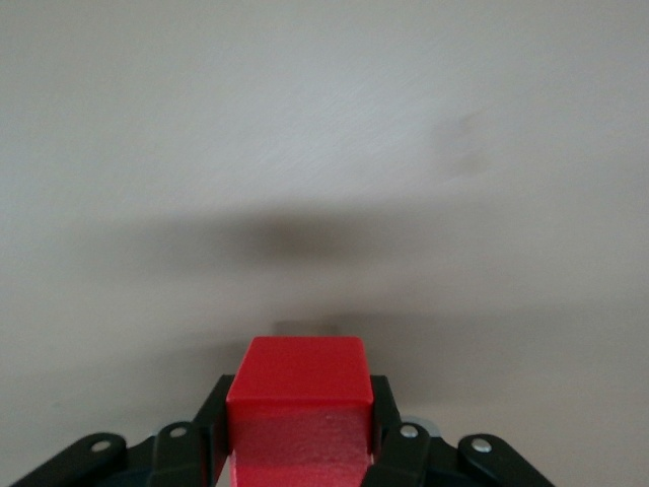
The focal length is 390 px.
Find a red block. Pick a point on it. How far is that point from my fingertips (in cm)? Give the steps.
Where the fingertips would meet: at (302, 396), depth ≈ 16.4 cm
Red block: at (300, 398), depth ≈ 13.1 cm
Ahead = object depth − fingertip depth = 13.1 − 16.4 = -3.3 cm
Right of the fingertips ≈ 0.1 cm
Down from the fingertips ≈ -1.2 cm
Total distance = √(ahead² + right² + down²) = √((-3.3)² + 0.1² + (-1.2)²) = 3.5 cm
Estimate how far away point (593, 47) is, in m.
0.19
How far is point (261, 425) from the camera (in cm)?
13.1
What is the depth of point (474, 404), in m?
0.22
